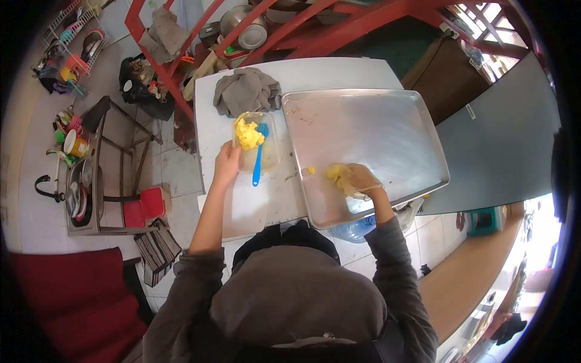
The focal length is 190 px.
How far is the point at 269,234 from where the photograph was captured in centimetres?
117.9

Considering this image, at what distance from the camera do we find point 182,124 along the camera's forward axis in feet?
3.869

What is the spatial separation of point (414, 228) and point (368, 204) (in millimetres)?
1280

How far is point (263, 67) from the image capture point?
1.780 ft

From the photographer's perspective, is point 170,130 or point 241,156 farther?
point 170,130

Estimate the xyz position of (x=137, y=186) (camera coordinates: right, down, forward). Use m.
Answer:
(-1.254, 0.081, 1.230)

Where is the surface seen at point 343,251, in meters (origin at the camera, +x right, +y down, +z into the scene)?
(0.454, 0.561, 1.267)

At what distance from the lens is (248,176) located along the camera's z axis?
0.476m

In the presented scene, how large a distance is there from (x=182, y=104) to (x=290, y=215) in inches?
28.29

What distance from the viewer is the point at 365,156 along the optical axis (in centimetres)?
55.2

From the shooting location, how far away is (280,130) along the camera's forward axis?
52.1 centimetres

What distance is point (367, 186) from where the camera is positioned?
0.390 metres

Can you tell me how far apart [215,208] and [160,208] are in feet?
3.318

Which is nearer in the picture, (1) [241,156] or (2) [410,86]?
(1) [241,156]

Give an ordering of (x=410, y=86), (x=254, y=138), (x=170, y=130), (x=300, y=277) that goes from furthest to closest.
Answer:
(x=170, y=130), (x=410, y=86), (x=254, y=138), (x=300, y=277)

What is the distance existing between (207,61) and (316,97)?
1.460 feet

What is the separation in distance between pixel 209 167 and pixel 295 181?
9.30 inches

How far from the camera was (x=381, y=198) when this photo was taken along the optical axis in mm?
369

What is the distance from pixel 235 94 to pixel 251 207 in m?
0.307

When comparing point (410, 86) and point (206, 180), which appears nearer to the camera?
point (206, 180)

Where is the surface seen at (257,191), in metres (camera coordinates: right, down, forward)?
(-0.068, 0.038, 0.474)

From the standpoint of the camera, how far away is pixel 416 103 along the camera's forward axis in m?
0.577

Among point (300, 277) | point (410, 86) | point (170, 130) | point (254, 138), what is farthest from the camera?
point (170, 130)
